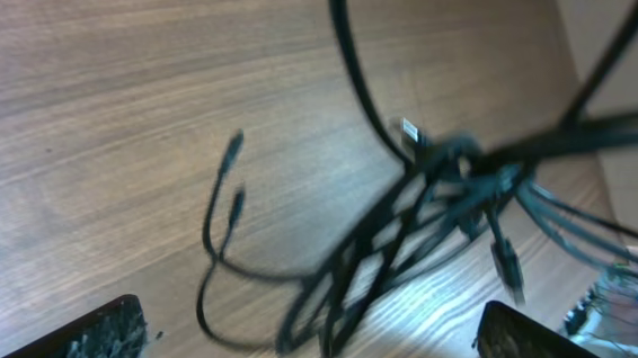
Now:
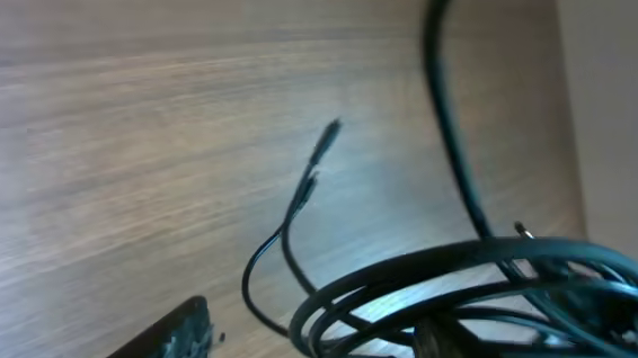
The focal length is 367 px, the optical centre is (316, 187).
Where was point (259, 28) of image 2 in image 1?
[273, 42]
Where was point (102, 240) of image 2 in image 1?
[154, 251]
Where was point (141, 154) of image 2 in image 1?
[180, 169]
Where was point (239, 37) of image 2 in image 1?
[256, 53]
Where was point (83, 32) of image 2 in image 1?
[120, 64]
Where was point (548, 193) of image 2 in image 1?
[566, 169]
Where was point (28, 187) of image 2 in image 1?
[87, 208]
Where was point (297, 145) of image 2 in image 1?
[319, 147]
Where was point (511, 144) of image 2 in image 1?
[523, 125]
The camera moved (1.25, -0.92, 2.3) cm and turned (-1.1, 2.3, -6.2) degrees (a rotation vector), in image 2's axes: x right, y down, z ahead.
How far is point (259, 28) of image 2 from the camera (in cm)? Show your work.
Same point in image 1: (273, 42)
Lens distortion: small
Corrected for the turn = (273, 42) rotated by (1.1, -2.3, 6.2) degrees = (274, 28)
Disparity in x = 274 − 259 = 15 px
Pixels from centre = 274 − 316 = -42 px
Depth = (focal length × move right − pixels from centre × move ahead) / disparity = (367 × 1.25 − (-42) × 2.3) / 15 = (458.75 − (-96.6)) / 15 = 555.35 / 15 = 37.0 cm
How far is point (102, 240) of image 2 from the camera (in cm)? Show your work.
Same point in image 1: (154, 251)
Lens distortion: small
Corrected for the turn = (154, 251) rotated by (1.1, -2.3, 6.2) degrees = (131, 226)
Disparity in x = 131 − 102 = 29 px
Pixels from centre = 131 − 316 = -185 px
Depth = (focal length × move right − pixels from centre × move ahead) / disparity = (367 × 1.25 − (-185) × 2.3) / 29 = (458.75 − (-425.5)) / 29 = 884.25 / 29 = 30.5 cm
